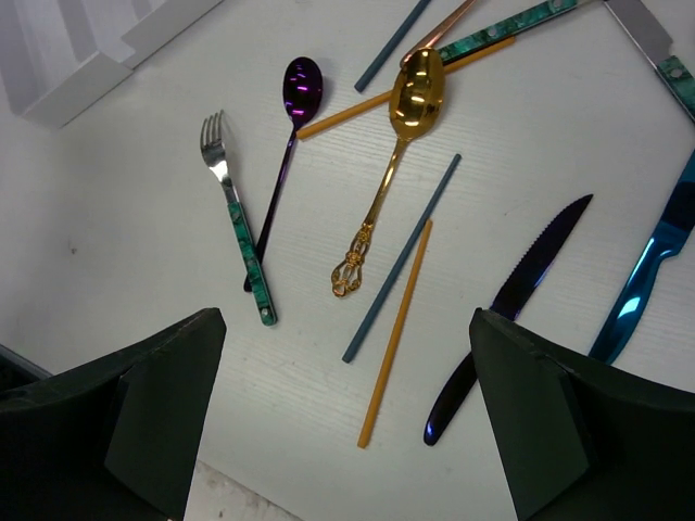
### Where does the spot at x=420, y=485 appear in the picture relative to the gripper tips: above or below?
below

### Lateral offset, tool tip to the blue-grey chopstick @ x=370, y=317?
right 0.021 m

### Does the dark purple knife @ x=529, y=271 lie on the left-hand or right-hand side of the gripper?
right

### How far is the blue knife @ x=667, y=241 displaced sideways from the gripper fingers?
right 0.210 m

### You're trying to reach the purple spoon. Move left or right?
left

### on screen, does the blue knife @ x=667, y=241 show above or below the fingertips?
above

